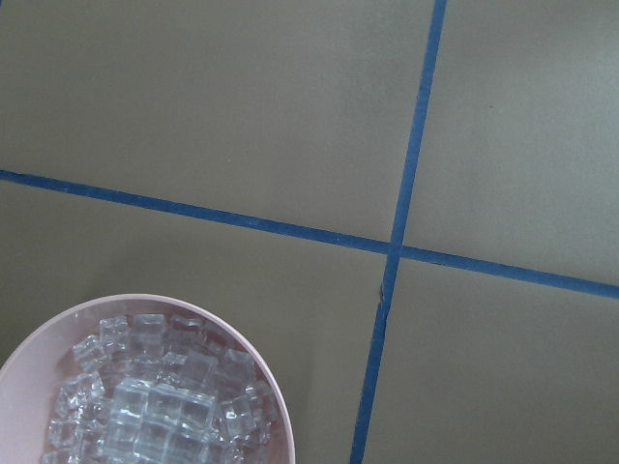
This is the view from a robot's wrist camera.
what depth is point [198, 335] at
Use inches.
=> 13.0 in.
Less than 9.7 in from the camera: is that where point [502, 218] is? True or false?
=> False.
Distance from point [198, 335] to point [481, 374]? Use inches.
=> 8.8 in.
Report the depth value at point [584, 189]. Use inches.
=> 14.4 in.
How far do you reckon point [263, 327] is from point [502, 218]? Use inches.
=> 8.5 in.
